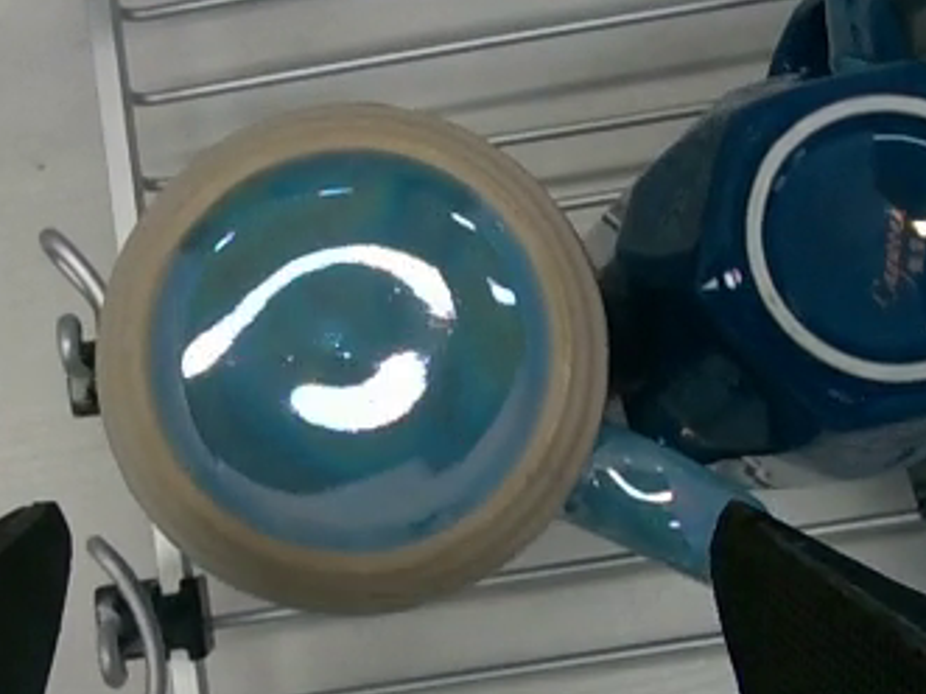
Operator: Quick one: tapping the dark blue mug at [874, 258] to move it nearer the light blue mug at [348, 359]. left or right side, as seen in the image?
Robot: right
Operator: In a frame centered on the dark blue mug at [874, 258] with image x pointing right, is the x coordinate of the light blue mug at [348, 359] positive or negative?
Robot: negative
